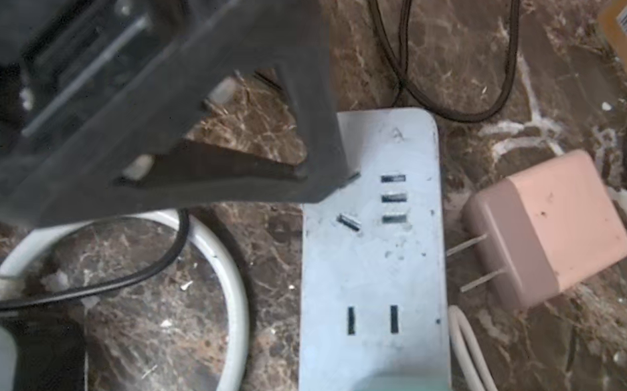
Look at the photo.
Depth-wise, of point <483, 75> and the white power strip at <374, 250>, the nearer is the white power strip at <374, 250>.
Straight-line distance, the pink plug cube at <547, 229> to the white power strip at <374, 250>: 6.0 cm.
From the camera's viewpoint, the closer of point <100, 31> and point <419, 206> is point <100, 31>.
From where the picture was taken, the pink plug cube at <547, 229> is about 13.9 cm away.
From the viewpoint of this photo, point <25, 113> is 8.1 cm away.
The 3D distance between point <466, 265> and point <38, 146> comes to 13.5 cm.
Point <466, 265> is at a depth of 16.5 cm.
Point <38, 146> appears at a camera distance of 8.1 cm.
